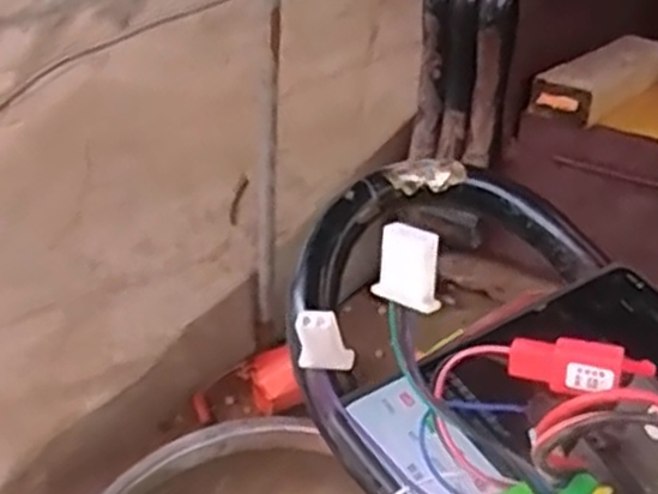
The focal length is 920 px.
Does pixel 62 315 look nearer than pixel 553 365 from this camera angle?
No

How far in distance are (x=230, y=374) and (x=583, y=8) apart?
2.390 ft

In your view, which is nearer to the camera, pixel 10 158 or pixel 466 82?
pixel 466 82

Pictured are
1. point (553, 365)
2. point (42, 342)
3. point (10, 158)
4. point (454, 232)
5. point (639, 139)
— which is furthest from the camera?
point (10, 158)

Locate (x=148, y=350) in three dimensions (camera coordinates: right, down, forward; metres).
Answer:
(-0.234, 0.135, 1.220)

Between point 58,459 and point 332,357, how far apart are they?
947 millimetres

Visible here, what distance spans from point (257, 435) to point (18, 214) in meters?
0.806

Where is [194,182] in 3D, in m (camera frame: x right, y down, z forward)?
(-0.204, -0.098, 1.443)

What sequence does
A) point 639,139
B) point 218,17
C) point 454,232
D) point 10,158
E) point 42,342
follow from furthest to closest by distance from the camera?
point 218,17, point 10,158, point 42,342, point 639,139, point 454,232

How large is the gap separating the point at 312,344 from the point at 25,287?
128.3cm

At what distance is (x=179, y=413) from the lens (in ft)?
4.089

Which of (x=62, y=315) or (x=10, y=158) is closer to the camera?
(x=62, y=315)

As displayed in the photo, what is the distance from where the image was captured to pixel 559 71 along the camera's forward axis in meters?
1.196

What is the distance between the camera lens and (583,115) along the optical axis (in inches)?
45.79

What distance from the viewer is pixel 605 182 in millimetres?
1177

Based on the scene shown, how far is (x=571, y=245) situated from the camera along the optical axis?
411 mm

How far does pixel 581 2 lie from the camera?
4.313 feet

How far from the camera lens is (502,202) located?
1.342 feet

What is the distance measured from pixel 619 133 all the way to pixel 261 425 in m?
0.583

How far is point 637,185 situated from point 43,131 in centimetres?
107.0

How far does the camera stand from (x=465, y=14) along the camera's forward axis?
1186 mm

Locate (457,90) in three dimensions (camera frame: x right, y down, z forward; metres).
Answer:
(0.173, -0.210, 1.236)

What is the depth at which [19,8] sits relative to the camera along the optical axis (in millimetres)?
1990
